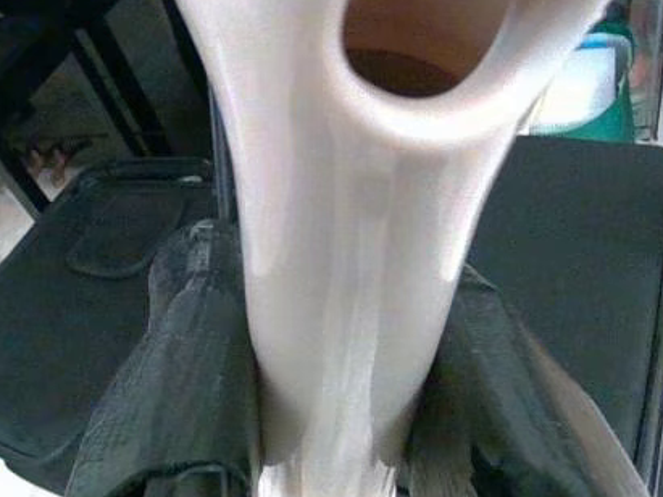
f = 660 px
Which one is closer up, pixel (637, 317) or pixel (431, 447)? Pixel (431, 447)
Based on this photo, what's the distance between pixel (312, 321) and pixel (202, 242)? 2.3 cm
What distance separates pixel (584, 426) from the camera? 6.4 cm
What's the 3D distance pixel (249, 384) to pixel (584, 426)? 3.2 cm
